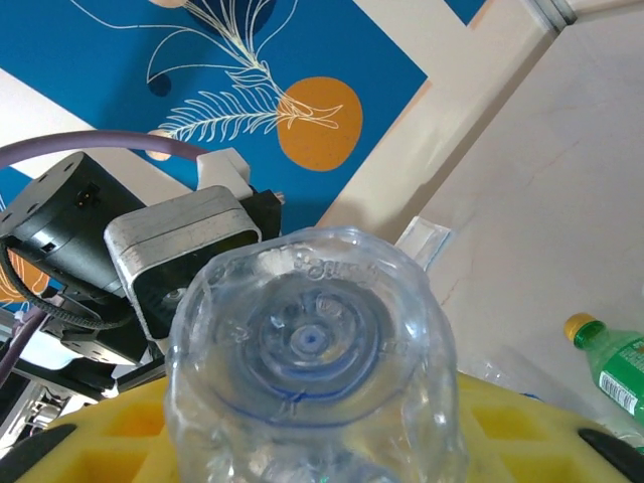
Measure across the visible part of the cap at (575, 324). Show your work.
Physical size ≈ 2.7 cm
Endpoints: (565, 334), (588, 314)
Size in pixels = √((588 − 565)² + (334 − 314)²) = 30 px
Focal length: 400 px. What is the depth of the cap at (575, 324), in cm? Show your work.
Depth = focal length × physical size ÷ size in pixels = 400 × 2.7 ÷ 30 = 36.0 cm
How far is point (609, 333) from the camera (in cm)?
33.4
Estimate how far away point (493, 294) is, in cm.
50.4
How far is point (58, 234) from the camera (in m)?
0.17
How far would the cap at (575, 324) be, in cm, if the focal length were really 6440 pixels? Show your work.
Depth = focal length × physical size ÷ size in pixels = 6440 × 2.7 ÷ 30 = 579.6 cm
